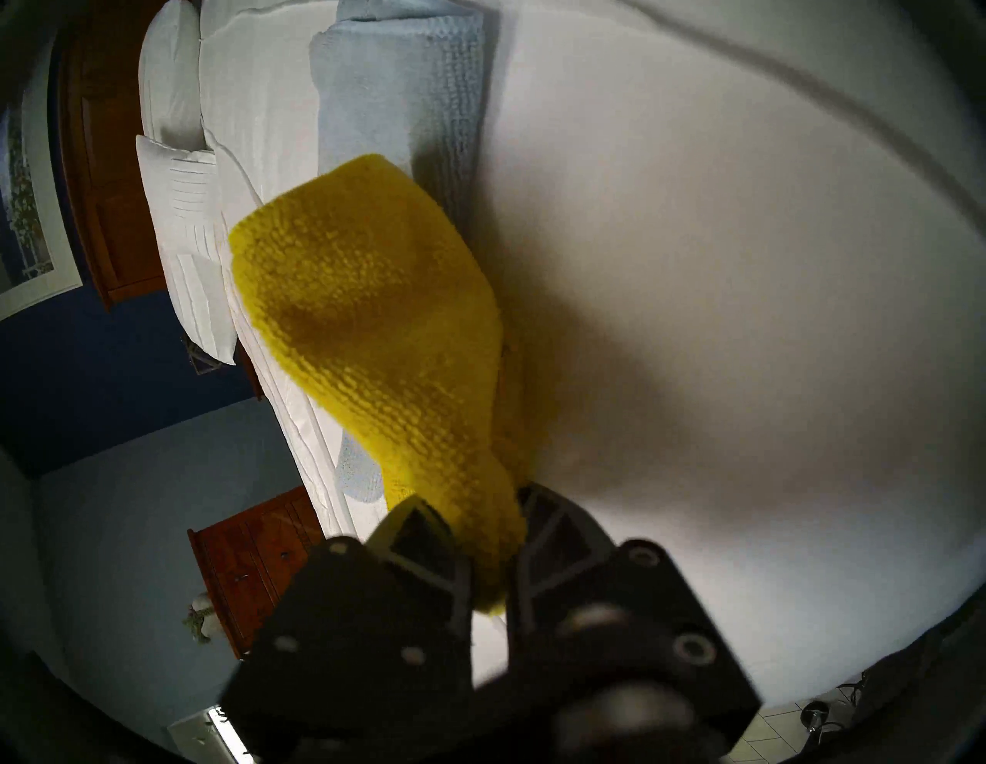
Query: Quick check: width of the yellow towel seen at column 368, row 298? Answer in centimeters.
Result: about 5.0 centimeters
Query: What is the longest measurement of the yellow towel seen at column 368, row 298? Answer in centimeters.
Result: about 9.4 centimeters
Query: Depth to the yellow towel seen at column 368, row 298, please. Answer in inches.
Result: about 3.4 inches
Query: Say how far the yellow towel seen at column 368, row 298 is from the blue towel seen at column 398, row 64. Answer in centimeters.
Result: about 7.7 centimeters
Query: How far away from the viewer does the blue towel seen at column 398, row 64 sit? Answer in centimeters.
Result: about 10.1 centimeters
